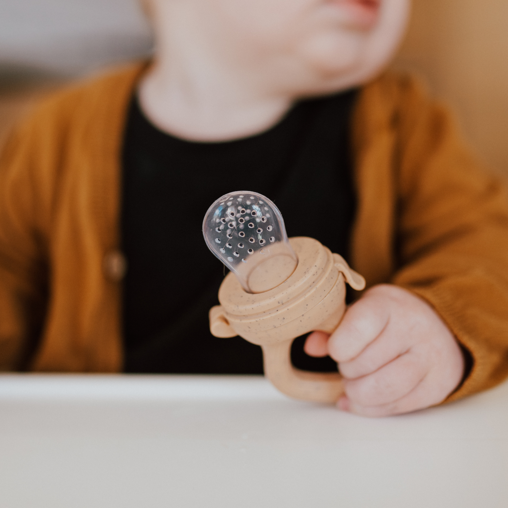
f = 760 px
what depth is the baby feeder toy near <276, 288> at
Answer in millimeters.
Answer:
around 283 mm
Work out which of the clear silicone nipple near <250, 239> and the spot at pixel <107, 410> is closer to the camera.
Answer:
the clear silicone nipple near <250, 239>
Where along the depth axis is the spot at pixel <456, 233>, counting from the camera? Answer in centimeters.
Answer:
around 42.3 cm
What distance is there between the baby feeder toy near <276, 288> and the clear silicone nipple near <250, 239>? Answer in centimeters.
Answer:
around 2.2 cm
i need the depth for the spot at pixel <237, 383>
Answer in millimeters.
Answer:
around 369 mm
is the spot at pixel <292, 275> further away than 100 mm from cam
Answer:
yes
